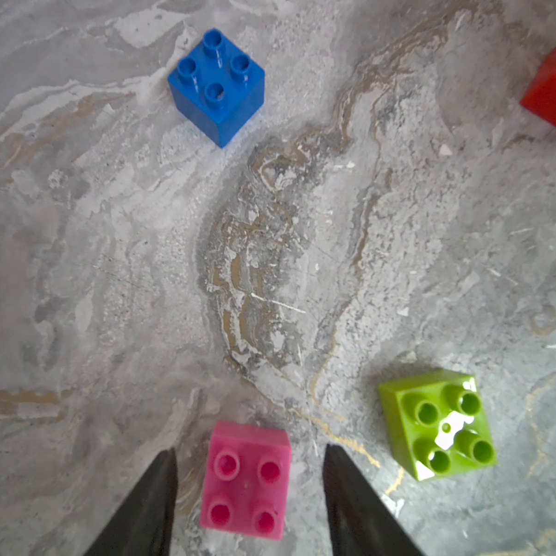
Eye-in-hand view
From the camera's view, does putting your hand on the right side of the blue brick seen at 217,84 and pushing move the blue brick seen at 217,84 toward the lime brick seen at 438,422? -> no
Filling the blank in 'the lime brick seen at 438,422 is to the ___ of the pink brick seen at 245,478', which word makes it true, left or right? -> right
With y measured upward from the image's bottom edge, is the y of the blue brick seen at 217,84 greater than the y of the pink brick seen at 245,478? -> yes
